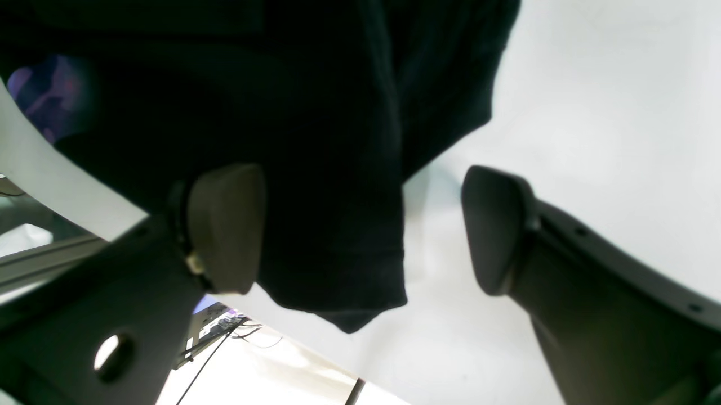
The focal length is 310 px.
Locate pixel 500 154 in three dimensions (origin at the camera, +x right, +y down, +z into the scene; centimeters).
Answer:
(4.8, -1.7, 10.8)

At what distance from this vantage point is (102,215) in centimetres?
20.0

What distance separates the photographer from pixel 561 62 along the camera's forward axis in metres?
0.097

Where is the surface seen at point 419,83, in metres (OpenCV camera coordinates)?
(0.017, -0.037, 0.095)

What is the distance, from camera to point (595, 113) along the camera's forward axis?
0.097 meters

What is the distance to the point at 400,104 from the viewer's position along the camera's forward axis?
0.321 ft

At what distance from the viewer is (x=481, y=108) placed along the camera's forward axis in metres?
0.098

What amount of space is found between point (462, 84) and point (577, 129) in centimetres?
4.2

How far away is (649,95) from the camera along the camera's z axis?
91mm

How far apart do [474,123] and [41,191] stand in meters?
0.299

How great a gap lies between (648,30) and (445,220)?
0.271 ft

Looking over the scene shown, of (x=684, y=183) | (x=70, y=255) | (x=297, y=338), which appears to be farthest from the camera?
(x=70, y=255)

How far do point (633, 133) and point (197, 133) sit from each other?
0.152 meters

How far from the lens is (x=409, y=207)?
0.111m

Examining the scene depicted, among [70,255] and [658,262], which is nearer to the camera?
[658,262]

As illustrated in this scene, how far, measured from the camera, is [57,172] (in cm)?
21.0

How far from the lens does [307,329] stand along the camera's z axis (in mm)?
159

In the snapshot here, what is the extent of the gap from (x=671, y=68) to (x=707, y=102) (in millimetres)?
14

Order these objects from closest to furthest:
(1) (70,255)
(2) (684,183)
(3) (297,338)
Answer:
(2) (684,183)
(3) (297,338)
(1) (70,255)

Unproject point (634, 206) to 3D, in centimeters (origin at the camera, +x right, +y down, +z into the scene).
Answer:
(8.8, 0.1, 9.9)

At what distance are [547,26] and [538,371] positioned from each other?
12.5cm

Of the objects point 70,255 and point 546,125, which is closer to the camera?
point 546,125
